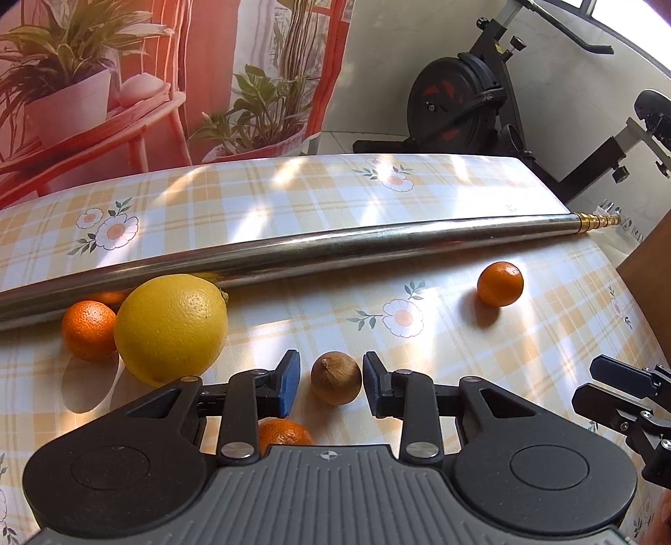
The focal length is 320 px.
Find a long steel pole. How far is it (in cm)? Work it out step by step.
Location: (336, 247)
Opposite edges: (302, 234), (309, 273)
Size in the image = √((309 - 302)² + (273 - 234)²) = 40 px
Real size ≈ 2.5 cm
Distance from the camera = focal length · real size / size in the image = 320 · 2.5 / 40 = 20.0 cm
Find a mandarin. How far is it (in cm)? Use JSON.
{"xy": [500, 284], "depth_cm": 21.3}
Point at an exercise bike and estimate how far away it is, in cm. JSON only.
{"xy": [461, 105], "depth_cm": 90.6}
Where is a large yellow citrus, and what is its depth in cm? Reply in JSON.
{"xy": [172, 327], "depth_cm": 12.6}
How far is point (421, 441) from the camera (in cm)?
6.4
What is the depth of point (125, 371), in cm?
14.8
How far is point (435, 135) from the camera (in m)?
1.068
